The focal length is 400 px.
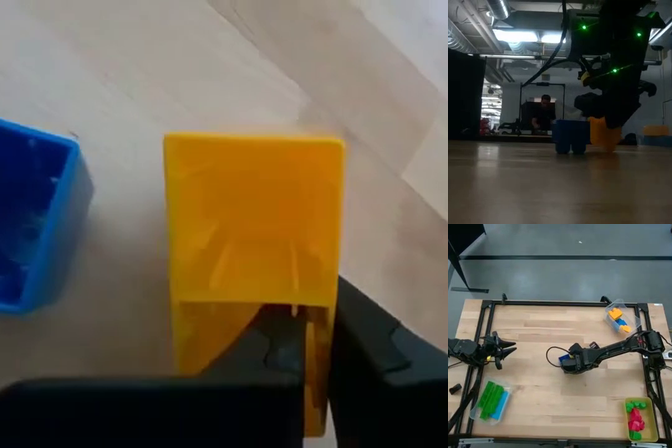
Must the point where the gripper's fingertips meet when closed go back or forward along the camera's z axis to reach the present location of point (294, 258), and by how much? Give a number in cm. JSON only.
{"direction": "back", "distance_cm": 2.5}

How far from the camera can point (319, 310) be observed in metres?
0.079

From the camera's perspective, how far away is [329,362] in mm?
83

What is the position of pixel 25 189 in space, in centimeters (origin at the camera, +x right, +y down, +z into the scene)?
(-5.6, -1.0, 12.3)

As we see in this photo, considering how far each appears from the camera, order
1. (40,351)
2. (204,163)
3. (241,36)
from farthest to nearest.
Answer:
(241,36) → (40,351) → (204,163)

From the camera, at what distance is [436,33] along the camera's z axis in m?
0.173

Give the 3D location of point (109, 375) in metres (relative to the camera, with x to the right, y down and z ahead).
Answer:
(-0.034, 0.046, 0.129)

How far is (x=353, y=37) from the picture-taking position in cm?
16.3

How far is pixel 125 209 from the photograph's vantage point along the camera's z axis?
13.6cm

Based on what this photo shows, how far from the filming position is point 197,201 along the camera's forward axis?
83 millimetres

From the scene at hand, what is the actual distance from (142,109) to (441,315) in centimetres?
13.9

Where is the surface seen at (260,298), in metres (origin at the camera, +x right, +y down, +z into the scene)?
(0.008, 0.015, 0.081)

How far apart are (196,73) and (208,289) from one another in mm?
92

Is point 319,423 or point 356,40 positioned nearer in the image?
point 319,423

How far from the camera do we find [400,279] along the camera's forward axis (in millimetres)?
153

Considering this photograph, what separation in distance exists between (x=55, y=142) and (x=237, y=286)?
54 millimetres

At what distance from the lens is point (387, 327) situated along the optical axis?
0.067 meters

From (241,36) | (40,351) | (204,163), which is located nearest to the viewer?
(204,163)

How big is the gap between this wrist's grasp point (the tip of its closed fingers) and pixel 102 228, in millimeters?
70

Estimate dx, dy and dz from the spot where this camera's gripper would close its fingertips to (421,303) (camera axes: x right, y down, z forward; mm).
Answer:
(55, 13, 47)

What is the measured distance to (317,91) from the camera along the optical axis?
15.6 centimetres

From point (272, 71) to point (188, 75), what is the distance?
0.032 meters

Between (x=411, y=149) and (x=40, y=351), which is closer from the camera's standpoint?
(x=40, y=351)

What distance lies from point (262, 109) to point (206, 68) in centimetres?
2.5

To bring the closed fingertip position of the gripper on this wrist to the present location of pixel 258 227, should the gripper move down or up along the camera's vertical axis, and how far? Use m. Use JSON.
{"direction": "up", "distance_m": 0.018}

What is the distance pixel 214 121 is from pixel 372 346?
0.342ft

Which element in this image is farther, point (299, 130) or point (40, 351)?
point (299, 130)
